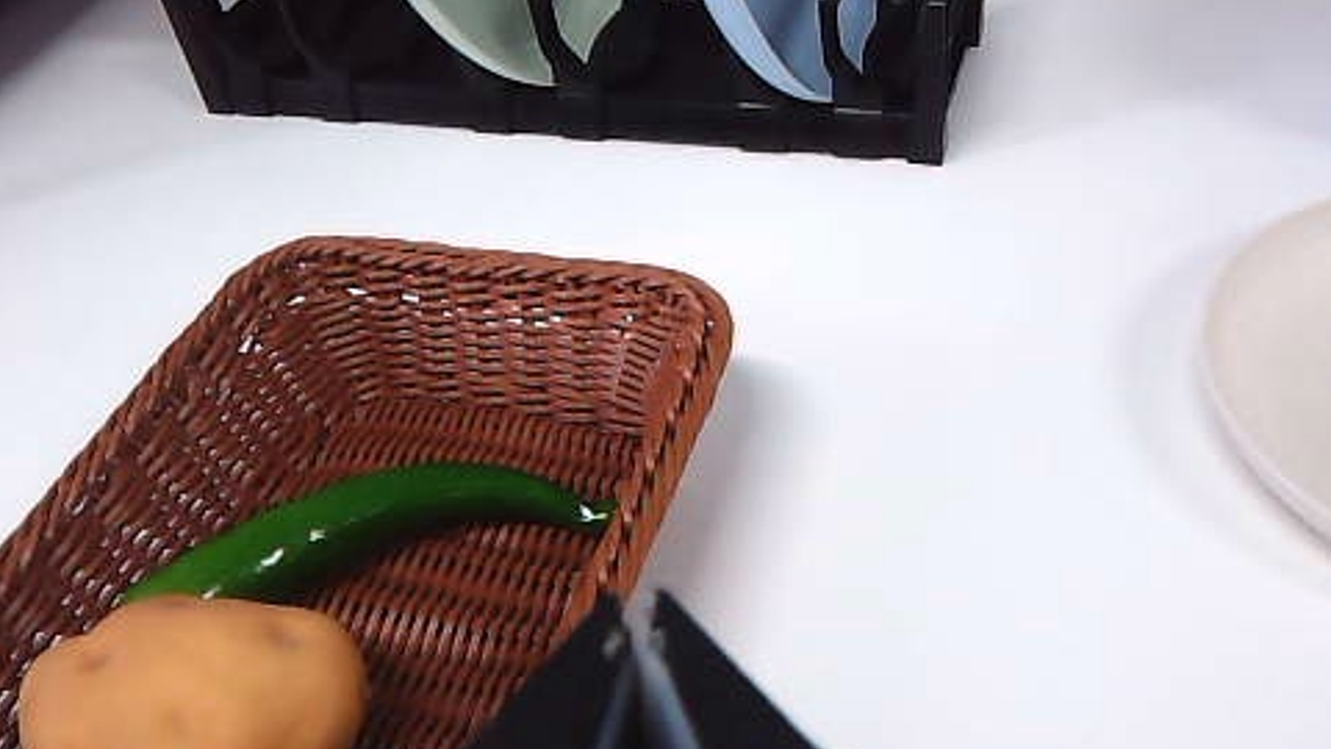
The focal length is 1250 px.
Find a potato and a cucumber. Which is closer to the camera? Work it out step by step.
Potato: at (189, 711), depth: about 32.2 cm
Cucumber: at (364, 520), depth: about 40.4 cm
Depths: 32.2 < 40.4
Closer: potato
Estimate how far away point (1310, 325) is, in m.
0.455
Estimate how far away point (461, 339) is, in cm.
46.7
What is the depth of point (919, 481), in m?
0.440
